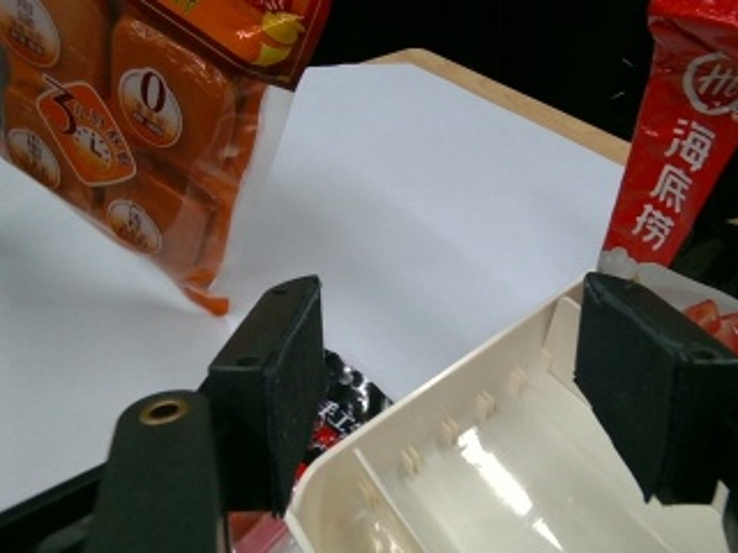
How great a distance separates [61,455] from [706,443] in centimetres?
30.3

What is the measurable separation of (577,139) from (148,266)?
413 millimetres

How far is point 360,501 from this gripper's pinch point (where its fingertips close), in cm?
14.4

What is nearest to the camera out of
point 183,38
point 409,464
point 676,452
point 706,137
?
point 676,452

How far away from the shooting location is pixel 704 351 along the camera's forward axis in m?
0.07

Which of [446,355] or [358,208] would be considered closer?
[446,355]

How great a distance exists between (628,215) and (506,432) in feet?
0.41

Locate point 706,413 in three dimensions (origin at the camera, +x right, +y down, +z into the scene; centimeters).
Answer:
(4.8, 1.9, 6.7)

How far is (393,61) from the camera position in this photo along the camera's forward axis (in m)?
0.66

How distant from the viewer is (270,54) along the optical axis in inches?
8.07

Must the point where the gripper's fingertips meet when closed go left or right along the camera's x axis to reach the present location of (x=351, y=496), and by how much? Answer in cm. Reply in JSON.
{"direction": "left", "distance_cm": 2.5}

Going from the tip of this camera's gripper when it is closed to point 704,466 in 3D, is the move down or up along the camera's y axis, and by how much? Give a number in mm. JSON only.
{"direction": "down", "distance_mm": 19}

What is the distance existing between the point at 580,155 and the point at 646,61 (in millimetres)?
1511

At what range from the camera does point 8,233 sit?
41.7 centimetres

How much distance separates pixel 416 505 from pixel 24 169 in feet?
0.95

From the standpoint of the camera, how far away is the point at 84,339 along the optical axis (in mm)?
332

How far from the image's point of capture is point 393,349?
0.31 metres

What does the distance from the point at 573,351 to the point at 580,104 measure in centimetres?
161.9

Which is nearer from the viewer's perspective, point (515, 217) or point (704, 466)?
point (704, 466)

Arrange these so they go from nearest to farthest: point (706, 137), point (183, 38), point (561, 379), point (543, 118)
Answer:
point (706, 137) → point (183, 38) → point (561, 379) → point (543, 118)

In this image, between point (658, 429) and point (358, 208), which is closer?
point (658, 429)

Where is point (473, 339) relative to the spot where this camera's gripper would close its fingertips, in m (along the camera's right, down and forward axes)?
(0.048, 0.031, 0.197)

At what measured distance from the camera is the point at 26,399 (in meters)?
0.30

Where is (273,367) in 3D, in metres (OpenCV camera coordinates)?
(-0.013, 0.012, 0.069)

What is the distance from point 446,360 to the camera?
0.979 feet

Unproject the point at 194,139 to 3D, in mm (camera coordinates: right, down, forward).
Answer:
(-80, -64, 238)

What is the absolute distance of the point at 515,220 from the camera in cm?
39.1
